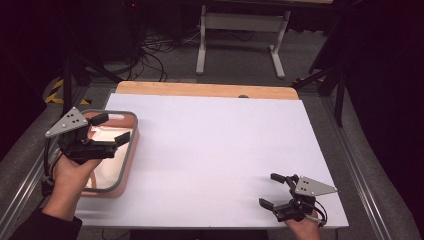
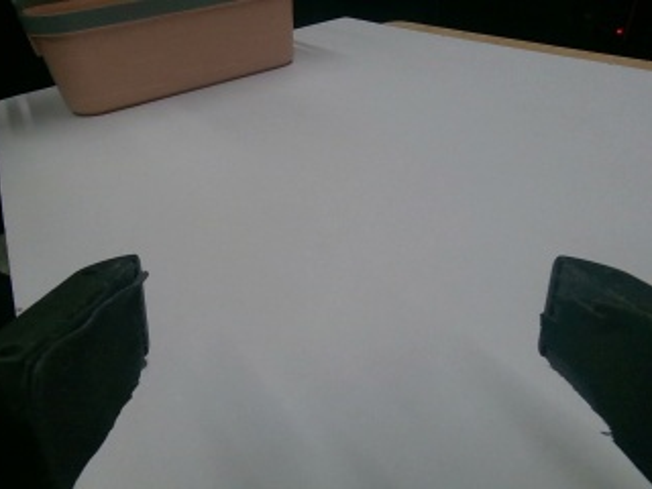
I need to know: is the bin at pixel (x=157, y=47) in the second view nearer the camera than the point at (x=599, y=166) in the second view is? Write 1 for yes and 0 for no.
0
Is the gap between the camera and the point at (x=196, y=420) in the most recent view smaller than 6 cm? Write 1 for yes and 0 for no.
0
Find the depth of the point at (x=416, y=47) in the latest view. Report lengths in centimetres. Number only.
51.9
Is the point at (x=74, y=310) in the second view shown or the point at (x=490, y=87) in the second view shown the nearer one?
point at (x=74, y=310) in the second view shown
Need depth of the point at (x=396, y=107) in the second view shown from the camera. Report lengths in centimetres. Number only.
37.3
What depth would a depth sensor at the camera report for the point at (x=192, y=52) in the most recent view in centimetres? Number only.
41.7
